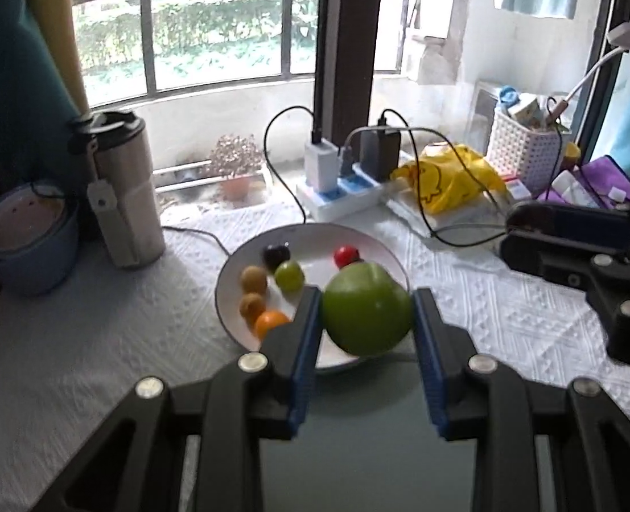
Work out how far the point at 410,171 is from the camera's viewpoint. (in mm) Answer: It's roughly 416mm from the lens.
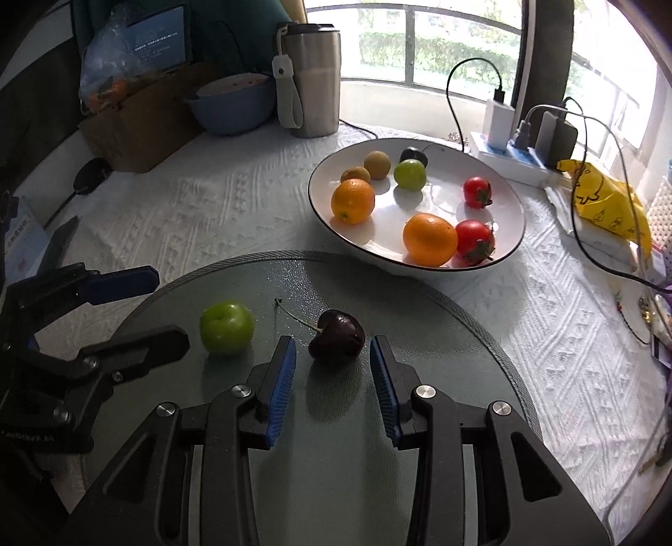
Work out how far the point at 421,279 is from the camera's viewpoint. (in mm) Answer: It's roughly 165mm from the lens.
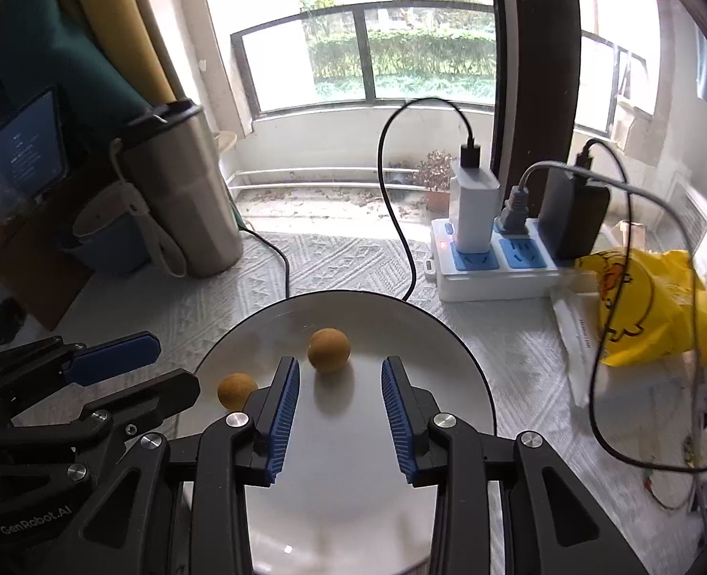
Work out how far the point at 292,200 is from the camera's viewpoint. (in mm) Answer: It's roughly 1727mm from the lens.
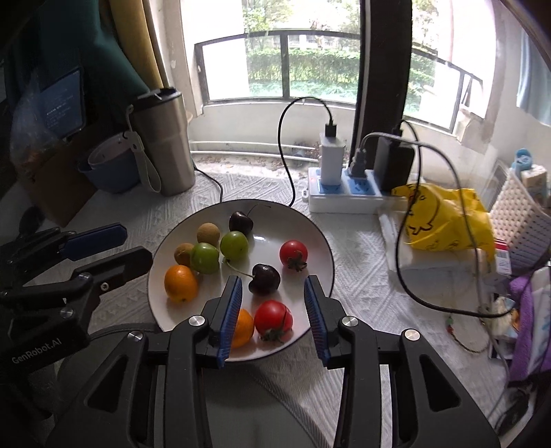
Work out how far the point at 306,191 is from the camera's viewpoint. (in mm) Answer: It's roughly 298mm from the lens.
